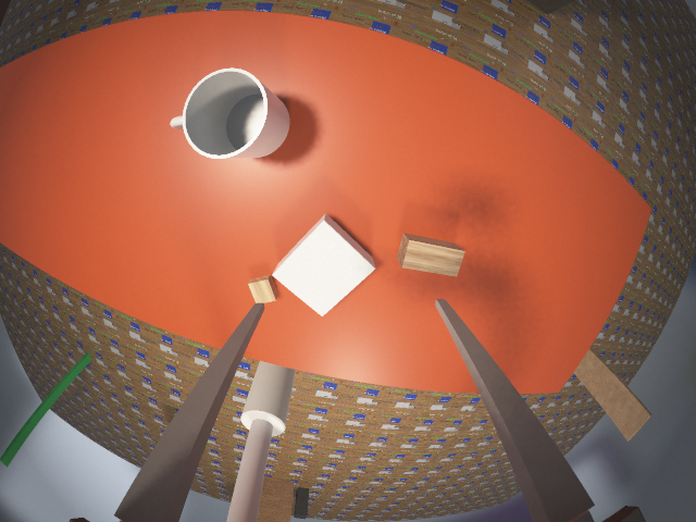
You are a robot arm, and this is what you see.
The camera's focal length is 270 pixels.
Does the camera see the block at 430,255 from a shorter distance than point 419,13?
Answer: yes
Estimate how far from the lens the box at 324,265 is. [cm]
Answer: Its depth is about 31.1 cm.
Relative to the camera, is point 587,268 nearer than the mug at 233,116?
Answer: no
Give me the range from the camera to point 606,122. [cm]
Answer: Approximately 103.0 cm.
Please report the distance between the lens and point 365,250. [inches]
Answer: Maybe 13.6 in.
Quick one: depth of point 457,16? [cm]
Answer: It's about 88.5 cm away.
